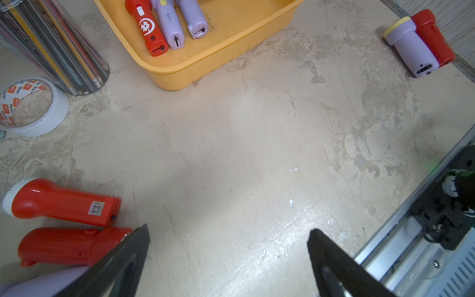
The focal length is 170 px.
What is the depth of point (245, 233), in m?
0.245
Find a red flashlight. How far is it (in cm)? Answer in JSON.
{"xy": [73, 246], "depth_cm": 19.9}
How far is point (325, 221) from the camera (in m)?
0.258
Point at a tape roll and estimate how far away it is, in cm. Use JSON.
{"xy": [42, 83], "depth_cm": 27.9}
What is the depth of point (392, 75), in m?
0.355
